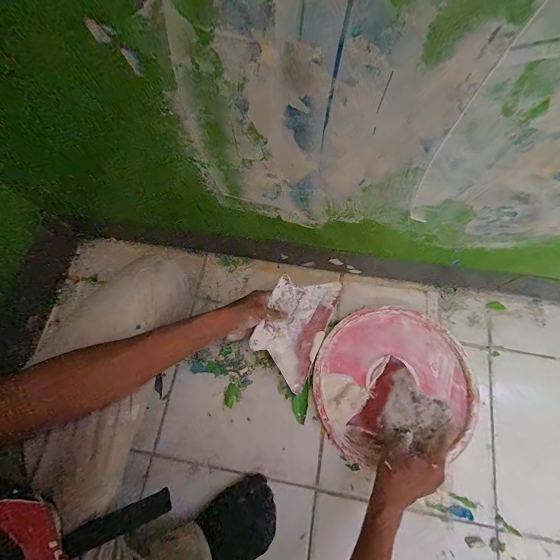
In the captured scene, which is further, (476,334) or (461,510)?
(476,334)

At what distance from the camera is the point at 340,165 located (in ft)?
1.11

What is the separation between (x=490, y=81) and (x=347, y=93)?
0.11 metres

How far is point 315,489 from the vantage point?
0.52 metres

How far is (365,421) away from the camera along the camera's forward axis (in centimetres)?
54.1

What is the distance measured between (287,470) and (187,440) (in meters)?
0.19

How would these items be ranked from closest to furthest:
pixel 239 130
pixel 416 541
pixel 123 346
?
1. pixel 239 130
2. pixel 123 346
3. pixel 416 541

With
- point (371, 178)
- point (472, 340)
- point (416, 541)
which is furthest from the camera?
point (472, 340)

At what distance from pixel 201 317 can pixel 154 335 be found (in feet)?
0.24

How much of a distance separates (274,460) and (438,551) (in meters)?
0.30

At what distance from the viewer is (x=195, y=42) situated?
239 mm

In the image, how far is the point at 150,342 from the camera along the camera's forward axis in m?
0.45

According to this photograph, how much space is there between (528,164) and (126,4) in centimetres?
37.8

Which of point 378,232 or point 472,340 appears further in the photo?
point 472,340

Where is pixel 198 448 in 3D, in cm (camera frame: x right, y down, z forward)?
(-14.6, 30.3, 54.4)

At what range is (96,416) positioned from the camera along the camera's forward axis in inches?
15.89

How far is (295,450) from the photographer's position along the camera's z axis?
54.1 cm

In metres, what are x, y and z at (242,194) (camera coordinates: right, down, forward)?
(-0.052, -0.120, 0.423)

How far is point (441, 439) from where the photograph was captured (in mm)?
446

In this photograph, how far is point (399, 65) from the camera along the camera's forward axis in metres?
0.23

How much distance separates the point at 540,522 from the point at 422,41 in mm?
722

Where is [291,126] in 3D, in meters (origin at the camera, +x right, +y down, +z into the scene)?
(0.012, -0.152, 0.298)
